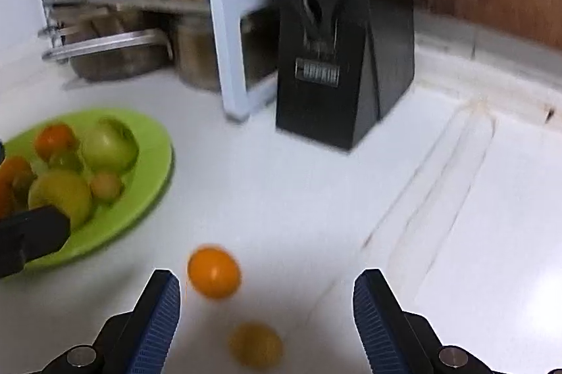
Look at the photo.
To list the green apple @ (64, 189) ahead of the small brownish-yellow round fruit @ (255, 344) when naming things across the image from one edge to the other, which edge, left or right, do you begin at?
Left.

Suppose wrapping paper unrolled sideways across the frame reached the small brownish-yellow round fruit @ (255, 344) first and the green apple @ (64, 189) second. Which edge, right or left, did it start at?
Right.

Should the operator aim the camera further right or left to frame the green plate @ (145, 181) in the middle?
Left.

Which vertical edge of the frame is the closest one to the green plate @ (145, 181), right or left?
Left.

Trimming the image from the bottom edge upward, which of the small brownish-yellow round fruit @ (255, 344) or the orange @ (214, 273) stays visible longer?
The orange.

